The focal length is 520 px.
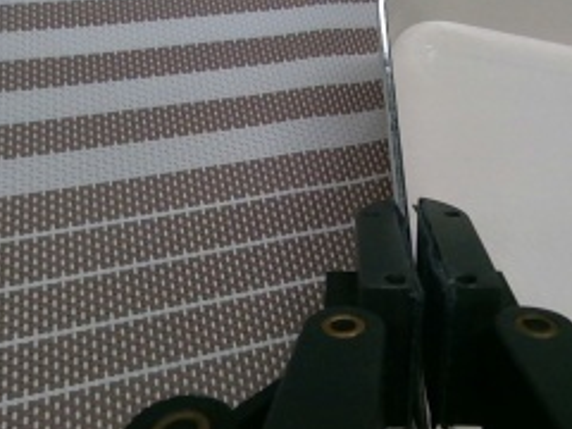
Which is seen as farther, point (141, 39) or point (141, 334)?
point (141, 39)

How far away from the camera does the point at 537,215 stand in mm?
135

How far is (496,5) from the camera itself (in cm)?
16.0

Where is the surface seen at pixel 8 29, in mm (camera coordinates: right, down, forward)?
(-81, -54, 163)

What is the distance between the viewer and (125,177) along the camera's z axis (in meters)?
0.140

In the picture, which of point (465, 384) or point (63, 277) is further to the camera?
point (63, 277)

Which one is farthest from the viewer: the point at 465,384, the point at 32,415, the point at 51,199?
the point at 51,199

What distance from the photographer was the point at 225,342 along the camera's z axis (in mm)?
121

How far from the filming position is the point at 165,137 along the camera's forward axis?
5.78 inches

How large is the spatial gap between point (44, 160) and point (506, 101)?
5.26 inches

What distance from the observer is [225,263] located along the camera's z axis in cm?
12.9

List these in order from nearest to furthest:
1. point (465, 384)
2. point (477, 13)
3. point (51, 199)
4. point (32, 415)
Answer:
point (465, 384) < point (32, 415) < point (51, 199) < point (477, 13)

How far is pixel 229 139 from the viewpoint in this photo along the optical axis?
147 millimetres

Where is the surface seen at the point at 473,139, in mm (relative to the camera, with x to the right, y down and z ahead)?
(55, -22, 147)

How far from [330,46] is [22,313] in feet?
0.371

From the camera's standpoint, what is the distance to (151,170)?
142 millimetres

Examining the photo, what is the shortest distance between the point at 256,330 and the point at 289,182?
41 millimetres

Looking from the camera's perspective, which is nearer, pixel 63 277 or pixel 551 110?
pixel 63 277

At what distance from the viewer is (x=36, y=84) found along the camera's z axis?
0.154 metres

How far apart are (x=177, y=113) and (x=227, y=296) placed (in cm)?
5.7

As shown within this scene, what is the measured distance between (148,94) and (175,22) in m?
0.030

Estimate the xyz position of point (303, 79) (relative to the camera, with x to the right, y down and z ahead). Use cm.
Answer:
(0.6, -4.1, 15.9)

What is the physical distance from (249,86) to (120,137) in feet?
0.128
